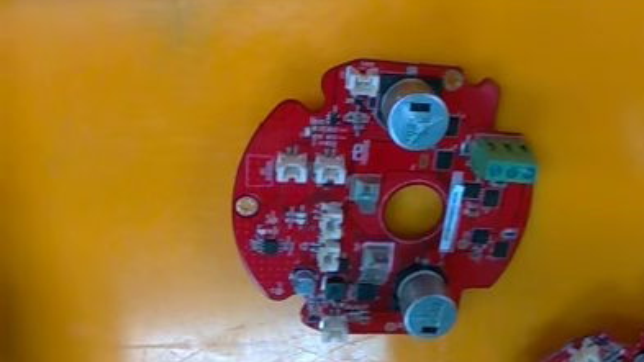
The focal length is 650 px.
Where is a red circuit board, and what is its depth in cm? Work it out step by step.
Pixel: (282, 231)
Edge pixels: (238, 242), (469, 165)
Size in the image = √((469 − 238)² + (242 − 165)²) = 243 px
True size ≈ 7.4 cm
Distance from the camera = focal length × true size / size in the image = 650 × 7.4 / 243 = 19.8 cm
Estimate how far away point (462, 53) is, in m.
0.19
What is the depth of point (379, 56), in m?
0.19
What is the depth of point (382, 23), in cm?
18.3
